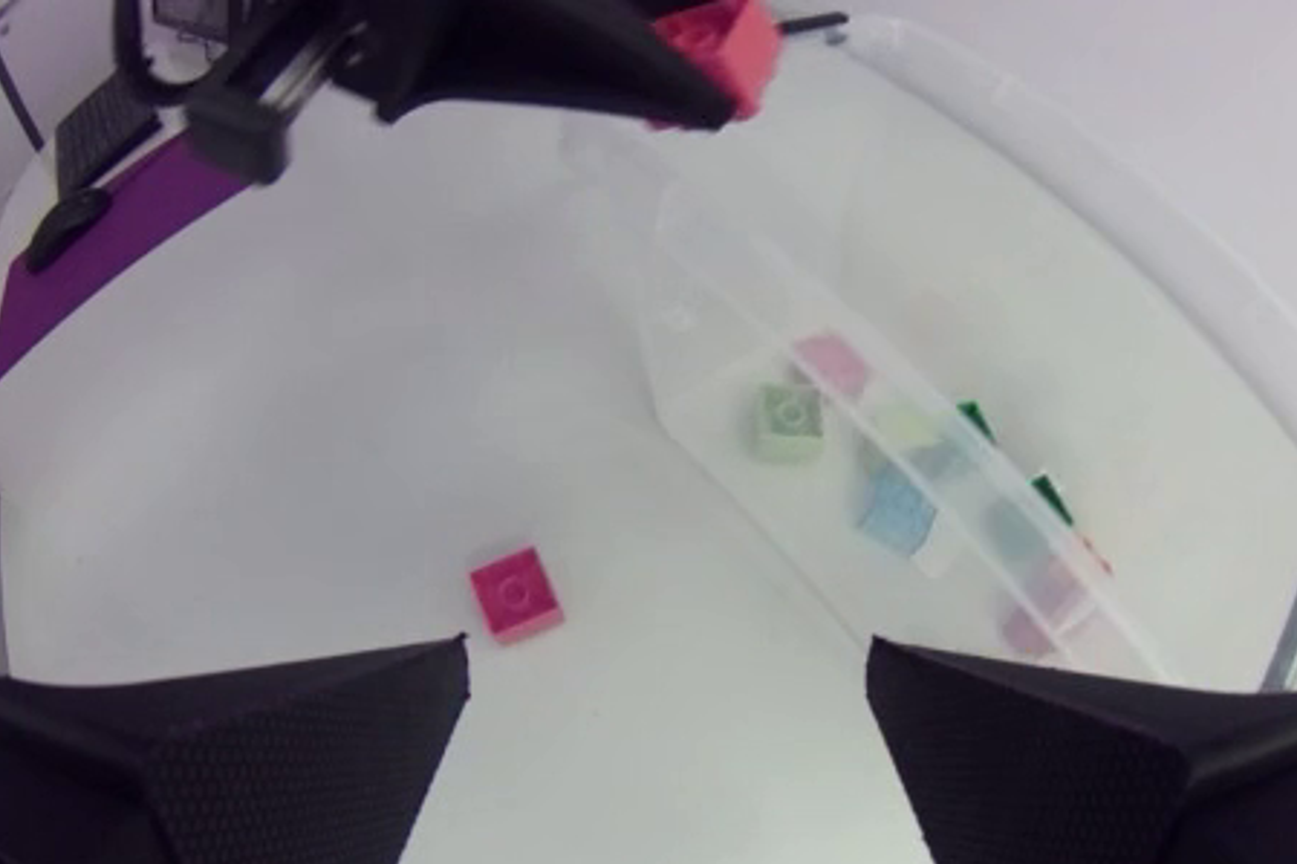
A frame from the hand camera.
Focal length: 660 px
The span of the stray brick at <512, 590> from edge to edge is 0.033 m.
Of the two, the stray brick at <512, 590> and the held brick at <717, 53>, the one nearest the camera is the held brick.
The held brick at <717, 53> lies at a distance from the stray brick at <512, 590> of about 0.222 m.
